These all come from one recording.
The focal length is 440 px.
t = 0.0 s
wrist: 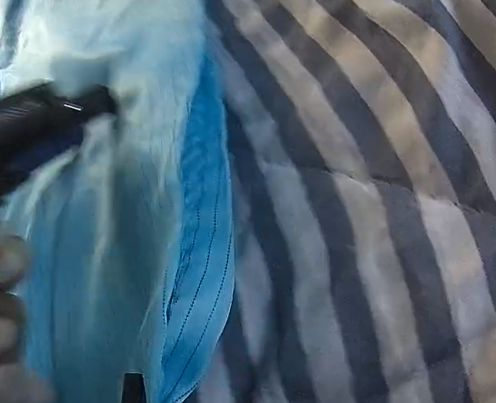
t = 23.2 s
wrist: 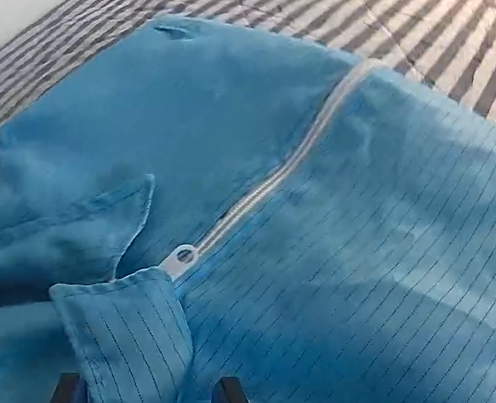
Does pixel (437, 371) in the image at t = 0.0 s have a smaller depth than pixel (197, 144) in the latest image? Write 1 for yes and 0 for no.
1
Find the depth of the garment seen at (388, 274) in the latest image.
0.14 m
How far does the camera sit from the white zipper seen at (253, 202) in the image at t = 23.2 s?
0.18 m
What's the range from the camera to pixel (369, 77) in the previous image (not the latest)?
0.15 m
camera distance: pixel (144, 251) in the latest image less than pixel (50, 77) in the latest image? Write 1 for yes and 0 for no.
1
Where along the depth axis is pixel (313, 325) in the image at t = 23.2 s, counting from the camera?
0.14 m
